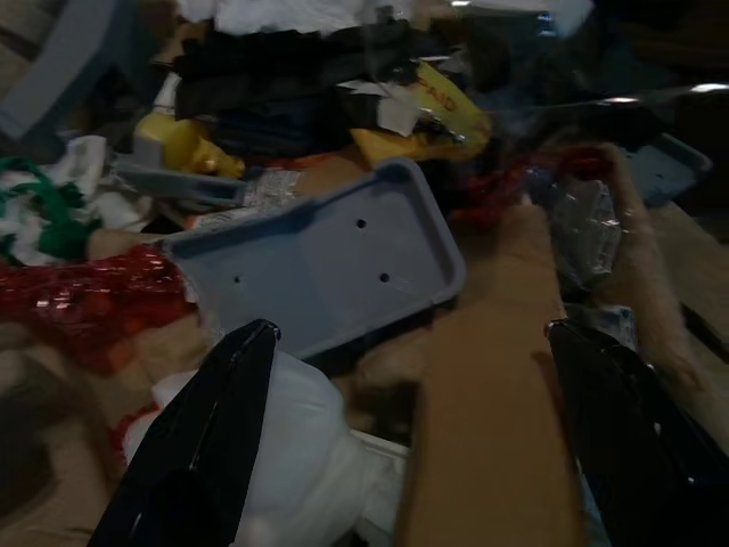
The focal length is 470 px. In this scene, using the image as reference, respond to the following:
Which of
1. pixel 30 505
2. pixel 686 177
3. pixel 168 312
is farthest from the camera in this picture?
pixel 686 177

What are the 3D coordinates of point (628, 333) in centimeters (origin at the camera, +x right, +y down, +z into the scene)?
(8.5, 2.1, 15.1)

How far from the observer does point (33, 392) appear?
138 millimetres

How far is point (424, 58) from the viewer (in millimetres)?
192

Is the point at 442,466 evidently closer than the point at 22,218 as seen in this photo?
Yes

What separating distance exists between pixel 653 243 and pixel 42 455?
0.724ft

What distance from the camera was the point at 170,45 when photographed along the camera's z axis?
9.61 inches

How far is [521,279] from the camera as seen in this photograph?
14.5cm

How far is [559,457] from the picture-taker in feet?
0.331

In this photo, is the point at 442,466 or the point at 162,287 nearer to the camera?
the point at 442,466

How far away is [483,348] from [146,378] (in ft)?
0.433

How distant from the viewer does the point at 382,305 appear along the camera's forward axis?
0.140 meters

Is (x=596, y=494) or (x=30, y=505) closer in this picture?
(x=596, y=494)

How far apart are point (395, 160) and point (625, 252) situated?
9.5cm

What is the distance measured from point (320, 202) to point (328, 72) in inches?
3.23

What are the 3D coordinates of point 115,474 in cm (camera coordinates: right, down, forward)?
(-8.2, 6.6, 14.7)

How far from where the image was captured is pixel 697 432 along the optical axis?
0.069 meters

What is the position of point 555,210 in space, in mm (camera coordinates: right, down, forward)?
(80, -26, 198)

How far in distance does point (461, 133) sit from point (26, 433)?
0.180m

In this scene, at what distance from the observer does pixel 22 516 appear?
135 mm

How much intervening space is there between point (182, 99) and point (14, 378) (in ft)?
0.455

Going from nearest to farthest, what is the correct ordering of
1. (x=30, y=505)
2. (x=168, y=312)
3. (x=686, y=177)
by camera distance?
(x=30, y=505) < (x=168, y=312) < (x=686, y=177)

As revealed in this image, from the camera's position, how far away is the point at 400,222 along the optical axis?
5.90 inches
